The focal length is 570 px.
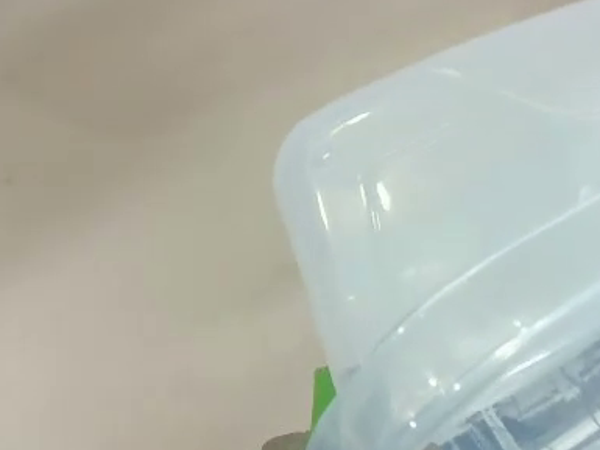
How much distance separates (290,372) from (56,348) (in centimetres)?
18.1

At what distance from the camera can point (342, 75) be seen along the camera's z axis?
301mm

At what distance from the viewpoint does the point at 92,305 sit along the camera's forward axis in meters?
0.33

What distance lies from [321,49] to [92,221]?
0.16 metres

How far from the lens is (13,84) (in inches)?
9.64

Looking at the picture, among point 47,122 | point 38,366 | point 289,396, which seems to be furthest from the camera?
point 289,396

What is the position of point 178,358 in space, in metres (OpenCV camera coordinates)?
(-0.086, 0.093, 0.383)

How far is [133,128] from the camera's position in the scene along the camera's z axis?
0.28m

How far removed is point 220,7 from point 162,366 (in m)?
0.25

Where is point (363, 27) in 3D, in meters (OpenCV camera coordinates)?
(0.033, -0.106, 0.290)

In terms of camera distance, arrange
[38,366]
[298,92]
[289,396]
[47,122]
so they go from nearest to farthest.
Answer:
[47,122] → [298,92] → [38,366] → [289,396]

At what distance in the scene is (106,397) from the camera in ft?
1.25

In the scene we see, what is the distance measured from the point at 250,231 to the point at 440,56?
0.499ft

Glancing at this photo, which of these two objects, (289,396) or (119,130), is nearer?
(119,130)

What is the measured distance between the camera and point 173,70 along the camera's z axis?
0.27m

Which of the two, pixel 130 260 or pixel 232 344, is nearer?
pixel 130 260

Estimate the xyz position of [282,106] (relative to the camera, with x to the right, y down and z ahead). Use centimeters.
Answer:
(-0.9, -6.4, 30.2)

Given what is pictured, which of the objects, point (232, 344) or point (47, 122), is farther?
point (232, 344)

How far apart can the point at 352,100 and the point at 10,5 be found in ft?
0.60

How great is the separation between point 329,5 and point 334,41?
0.067ft

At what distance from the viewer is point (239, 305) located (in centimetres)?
37.3

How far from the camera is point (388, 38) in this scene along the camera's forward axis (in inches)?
11.69

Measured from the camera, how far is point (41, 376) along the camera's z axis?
35.0cm
